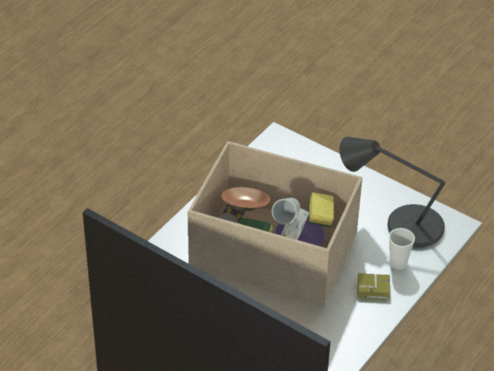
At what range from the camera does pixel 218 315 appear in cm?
361.7

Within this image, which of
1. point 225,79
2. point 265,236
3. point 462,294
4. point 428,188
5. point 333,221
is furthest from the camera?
point 225,79

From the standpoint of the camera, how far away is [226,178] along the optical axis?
4.115 meters

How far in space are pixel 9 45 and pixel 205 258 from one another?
2.444 meters

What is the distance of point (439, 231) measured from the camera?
13.420 feet

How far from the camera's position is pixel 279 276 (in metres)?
3.890

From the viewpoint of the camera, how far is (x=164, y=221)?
5357 millimetres

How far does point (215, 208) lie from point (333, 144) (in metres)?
1.659

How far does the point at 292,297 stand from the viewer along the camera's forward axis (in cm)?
392.9

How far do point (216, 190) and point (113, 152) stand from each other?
5.381 feet

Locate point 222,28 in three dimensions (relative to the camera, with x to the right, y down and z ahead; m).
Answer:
(-0.105, -0.674, 6.183)

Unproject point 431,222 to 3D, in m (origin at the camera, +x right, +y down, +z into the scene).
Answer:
(0.528, 0.107, 4.114)

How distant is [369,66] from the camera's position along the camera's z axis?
601.7 centimetres

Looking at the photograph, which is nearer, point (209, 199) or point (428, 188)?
point (209, 199)

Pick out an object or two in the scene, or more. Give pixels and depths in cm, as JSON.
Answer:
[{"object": "box", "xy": [373, 285], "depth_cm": 393.1}, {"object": "bowl", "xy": [245, 199], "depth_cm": 403.8}]

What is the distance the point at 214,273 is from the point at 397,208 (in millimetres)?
584

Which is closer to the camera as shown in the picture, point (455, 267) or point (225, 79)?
point (455, 267)

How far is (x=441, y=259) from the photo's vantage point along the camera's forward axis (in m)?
4.038
